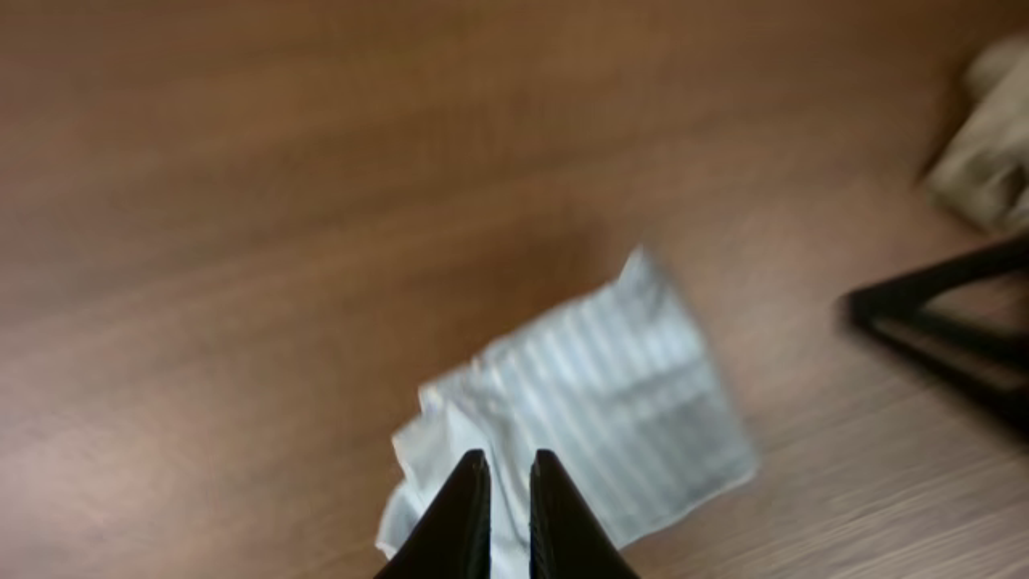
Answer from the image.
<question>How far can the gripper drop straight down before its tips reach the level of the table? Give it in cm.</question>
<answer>The drop is 15.0 cm.</answer>
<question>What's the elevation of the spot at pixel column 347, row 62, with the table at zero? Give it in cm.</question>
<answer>Its height is 0.0 cm.</answer>
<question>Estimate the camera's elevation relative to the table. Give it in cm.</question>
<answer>It's 24.9 cm up.</answer>
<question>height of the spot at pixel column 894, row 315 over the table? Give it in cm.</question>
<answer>It's 8.9 cm up.</answer>
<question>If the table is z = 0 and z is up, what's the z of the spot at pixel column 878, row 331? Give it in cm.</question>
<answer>It's 8.9 cm up.</answer>
